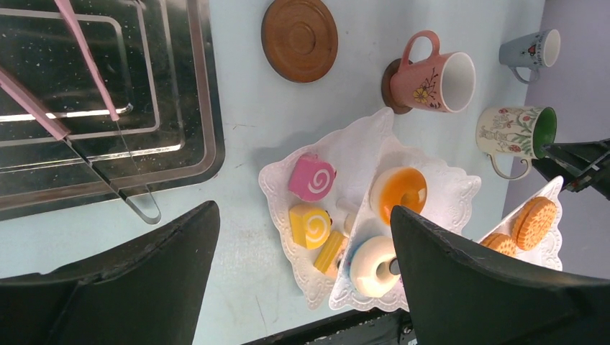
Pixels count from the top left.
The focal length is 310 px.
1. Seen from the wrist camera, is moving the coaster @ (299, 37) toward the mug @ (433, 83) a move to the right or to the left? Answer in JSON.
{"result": "right"}
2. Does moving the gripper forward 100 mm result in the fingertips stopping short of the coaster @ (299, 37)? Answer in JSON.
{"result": true}
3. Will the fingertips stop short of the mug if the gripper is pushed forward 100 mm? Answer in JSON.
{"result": true}
